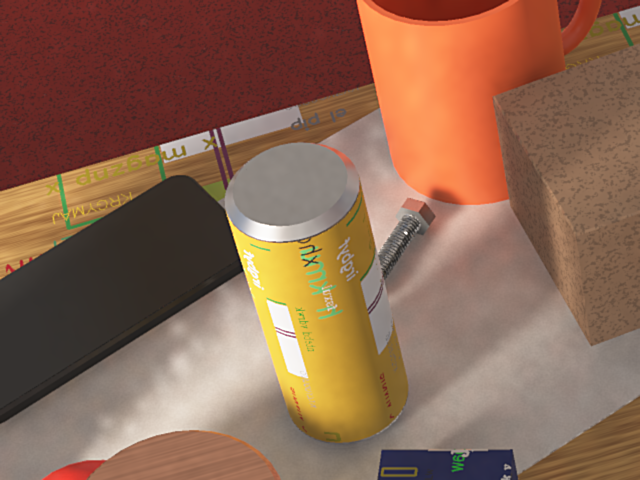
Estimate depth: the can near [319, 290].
About 0.783 meters from the camera.
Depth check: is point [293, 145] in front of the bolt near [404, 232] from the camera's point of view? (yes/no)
yes
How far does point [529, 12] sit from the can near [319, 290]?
Close to 0.173 meters.
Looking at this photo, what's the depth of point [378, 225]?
It's 0.942 meters away.
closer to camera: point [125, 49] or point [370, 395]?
Should be point [370, 395].
